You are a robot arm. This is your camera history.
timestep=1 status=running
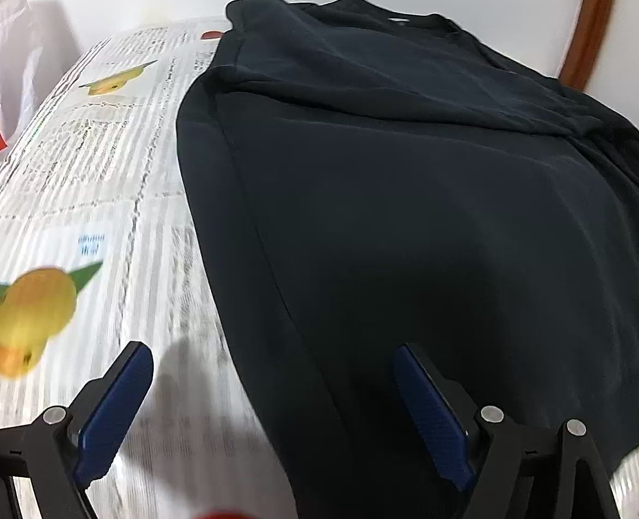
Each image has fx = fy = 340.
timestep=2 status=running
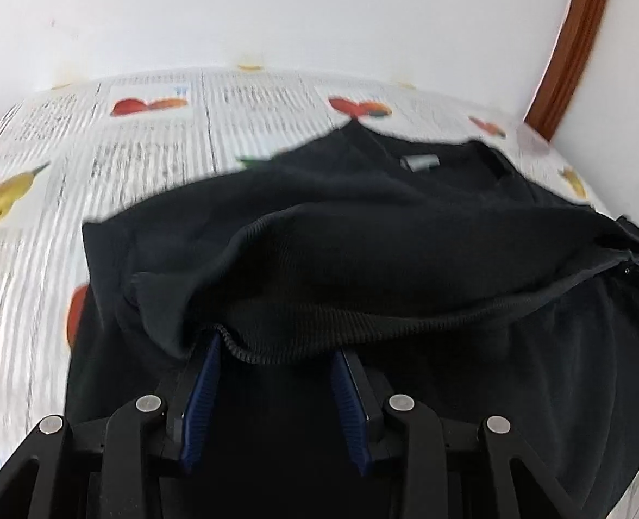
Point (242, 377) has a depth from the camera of 13.0cm.
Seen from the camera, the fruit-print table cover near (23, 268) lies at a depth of 14.6cm.
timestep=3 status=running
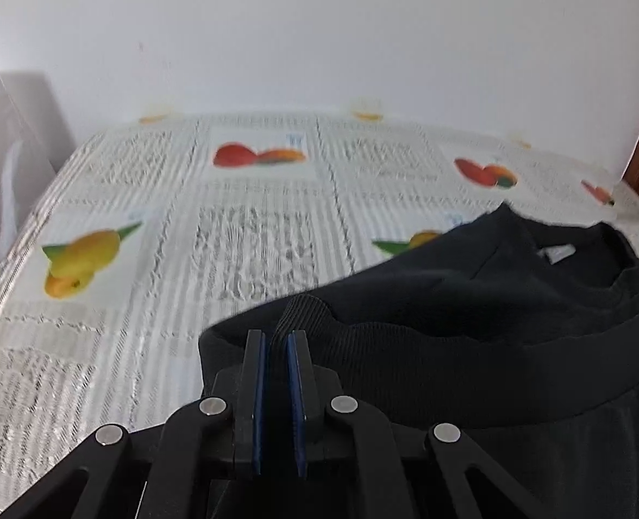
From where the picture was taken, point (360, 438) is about 6.5cm away.
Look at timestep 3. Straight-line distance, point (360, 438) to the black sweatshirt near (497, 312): 13.9cm.
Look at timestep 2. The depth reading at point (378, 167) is 24.4cm.
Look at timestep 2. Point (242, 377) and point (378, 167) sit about 18.1cm from each other.
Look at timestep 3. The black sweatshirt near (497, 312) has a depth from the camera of 16.9cm.
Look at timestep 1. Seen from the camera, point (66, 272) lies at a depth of 13.0cm.
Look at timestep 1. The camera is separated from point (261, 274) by 13.9cm.
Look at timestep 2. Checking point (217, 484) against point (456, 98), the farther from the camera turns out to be point (456, 98).
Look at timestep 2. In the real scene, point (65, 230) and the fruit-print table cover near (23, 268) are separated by 3.9cm, point to point.
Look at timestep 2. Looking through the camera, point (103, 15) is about 24.7cm away.
